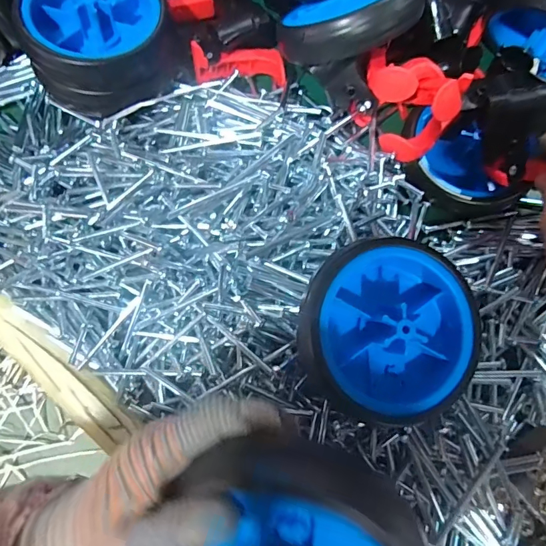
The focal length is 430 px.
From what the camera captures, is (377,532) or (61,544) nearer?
(377,532)

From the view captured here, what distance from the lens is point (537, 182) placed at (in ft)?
1.252

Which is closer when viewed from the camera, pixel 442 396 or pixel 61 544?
pixel 61 544

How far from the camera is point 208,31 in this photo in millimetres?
432

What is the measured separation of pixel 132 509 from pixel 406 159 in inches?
14.13

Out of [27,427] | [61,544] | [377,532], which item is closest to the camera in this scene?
[377,532]

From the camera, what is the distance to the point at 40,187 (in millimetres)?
387

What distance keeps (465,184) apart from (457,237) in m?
0.063

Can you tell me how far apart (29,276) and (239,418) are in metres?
0.268

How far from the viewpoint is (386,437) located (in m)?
0.341

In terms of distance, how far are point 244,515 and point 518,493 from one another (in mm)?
283

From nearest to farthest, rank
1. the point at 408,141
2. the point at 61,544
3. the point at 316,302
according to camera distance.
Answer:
the point at 61,544 < the point at 316,302 < the point at 408,141

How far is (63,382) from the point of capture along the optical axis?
36.7 cm

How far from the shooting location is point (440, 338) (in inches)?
13.11

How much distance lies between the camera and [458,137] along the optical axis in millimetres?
426

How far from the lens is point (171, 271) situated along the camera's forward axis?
36.4 centimetres

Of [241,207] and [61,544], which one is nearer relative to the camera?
[61,544]

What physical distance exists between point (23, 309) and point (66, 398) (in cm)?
8.9

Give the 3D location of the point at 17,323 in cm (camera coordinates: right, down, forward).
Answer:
(-22.7, 4.5, 38.2)

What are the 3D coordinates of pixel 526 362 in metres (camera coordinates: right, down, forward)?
(0.226, 0.080, 0.385)

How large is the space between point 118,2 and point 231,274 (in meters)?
0.278

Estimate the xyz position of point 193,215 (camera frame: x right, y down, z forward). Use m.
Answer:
(-0.066, -0.048, 0.360)

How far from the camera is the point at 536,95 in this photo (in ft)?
1.183
